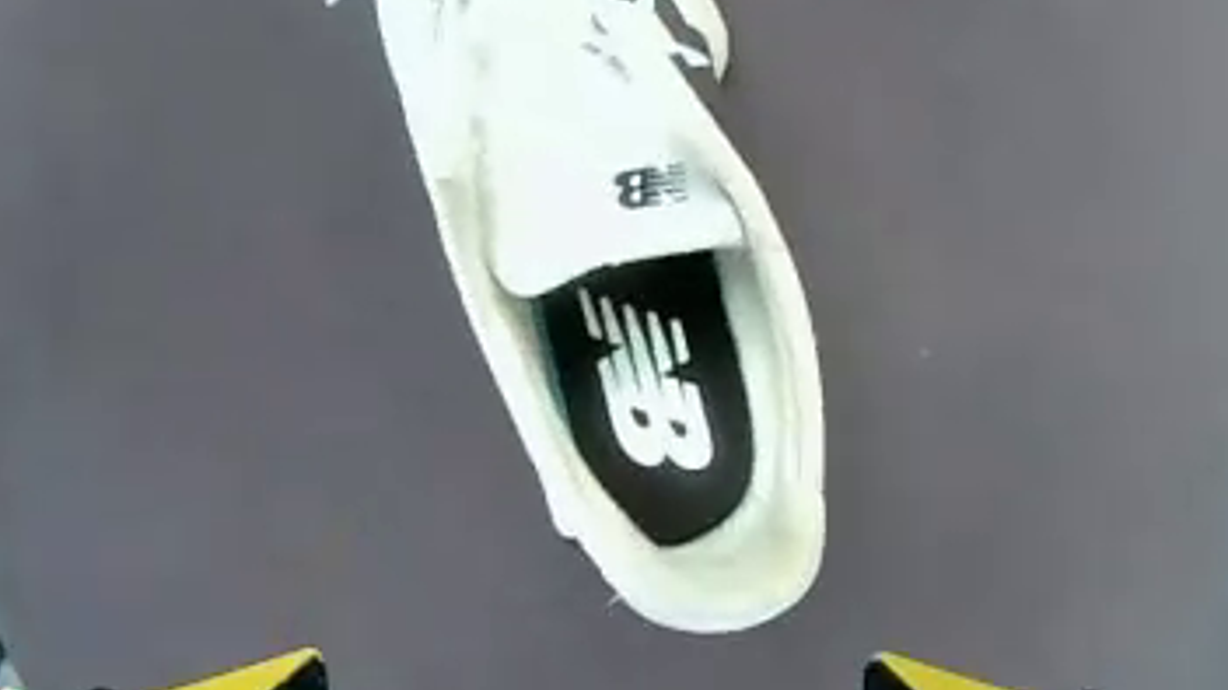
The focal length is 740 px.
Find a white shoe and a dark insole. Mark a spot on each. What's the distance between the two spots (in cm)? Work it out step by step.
White shoe: pixel (627, 211), depth ≈ 15.8 cm
Dark insole: pixel (641, 352), depth ≈ 22.7 cm
Difference in the image plane ≈ 2.7 cm
Depth difference = 22.7 − 15.8 = 6.9 cm
Straight-line distance = √(difference in the image plane² + depth difference²) = √(2.7² + 6.9²) = 7.4 cm
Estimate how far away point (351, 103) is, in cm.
25.3
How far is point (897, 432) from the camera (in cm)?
25.7
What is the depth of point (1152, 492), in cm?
25.4
